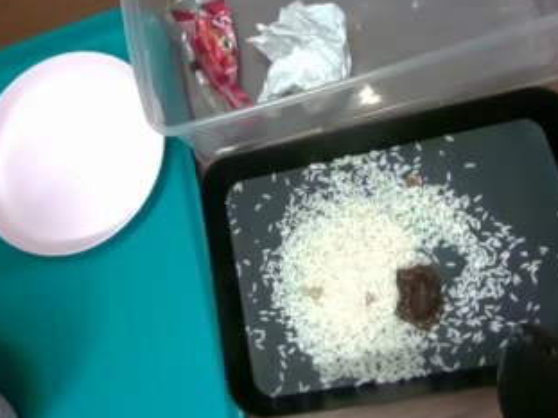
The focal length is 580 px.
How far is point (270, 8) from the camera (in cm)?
51.7
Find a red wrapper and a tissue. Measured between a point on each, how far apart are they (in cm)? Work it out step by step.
Red wrapper: at (207, 24), depth ~ 51.1 cm
Tissue: at (302, 42), depth ~ 44.6 cm
Offset in the image plane ~ 7.9 cm
Depth offset = 51.1 - 44.6 = 6.5 cm
Straight-line distance = sqrt(offset in the image plane**2 + depth offset**2) = sqrt(7.9**2 + 6.5**2) = 10.2 cm
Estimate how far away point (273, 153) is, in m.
0.462
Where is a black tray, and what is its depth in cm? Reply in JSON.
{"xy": [537, 151], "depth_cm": 42.3}
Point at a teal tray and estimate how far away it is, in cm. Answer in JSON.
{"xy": [99, 341], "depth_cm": 47.1}
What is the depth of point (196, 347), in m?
0.448
